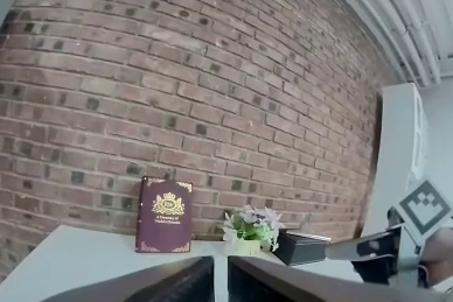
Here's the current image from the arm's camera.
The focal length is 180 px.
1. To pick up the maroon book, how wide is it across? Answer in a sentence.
It measures about 0.158 meters.
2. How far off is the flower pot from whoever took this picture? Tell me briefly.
Depth: 0.523 meters.
